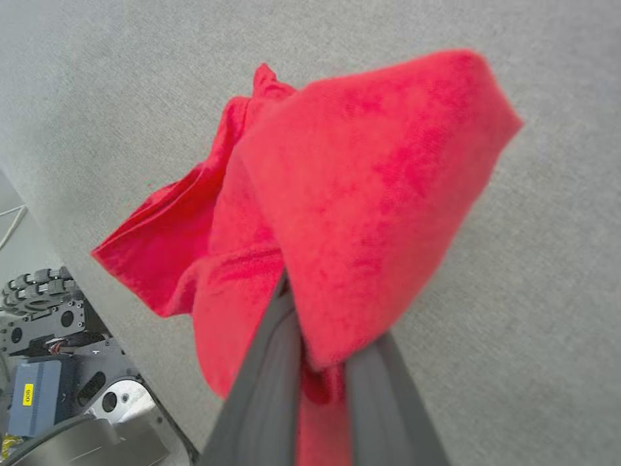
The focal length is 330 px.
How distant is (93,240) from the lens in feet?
0.928

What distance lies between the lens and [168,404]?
0.804 feet

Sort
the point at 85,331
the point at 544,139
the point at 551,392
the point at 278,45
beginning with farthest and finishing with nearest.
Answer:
1. the point at 85,331
2. the point at 278,45
3. the point at 544,139
4. the point at 551,392

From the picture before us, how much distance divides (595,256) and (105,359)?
0.615 metres

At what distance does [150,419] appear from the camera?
45.9 centimetres

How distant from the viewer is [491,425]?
176 millimetres

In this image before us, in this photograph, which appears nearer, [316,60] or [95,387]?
[316,60]

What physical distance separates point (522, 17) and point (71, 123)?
16.30 inches

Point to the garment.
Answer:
(353,194)

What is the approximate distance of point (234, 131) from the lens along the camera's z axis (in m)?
0.225

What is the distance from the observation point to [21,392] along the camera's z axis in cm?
48.4

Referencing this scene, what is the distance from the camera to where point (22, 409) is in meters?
0.477

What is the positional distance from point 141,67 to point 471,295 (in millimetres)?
344

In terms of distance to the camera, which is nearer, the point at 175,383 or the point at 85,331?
the point at 175,383

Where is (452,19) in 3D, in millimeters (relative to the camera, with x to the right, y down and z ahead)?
(113, -170, 249)

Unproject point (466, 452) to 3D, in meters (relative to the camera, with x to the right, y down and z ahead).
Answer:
(0.088, 0.124, 0.177)

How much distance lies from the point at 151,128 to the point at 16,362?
50.5 cm

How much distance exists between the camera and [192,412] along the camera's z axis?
0.236 meters
